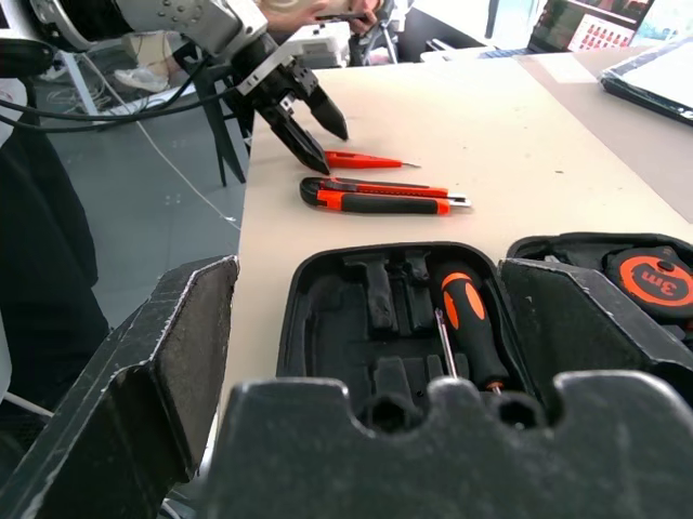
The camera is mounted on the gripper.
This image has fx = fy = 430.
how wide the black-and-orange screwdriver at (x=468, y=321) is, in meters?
0.025
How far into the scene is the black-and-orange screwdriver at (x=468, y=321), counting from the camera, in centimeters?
26.5
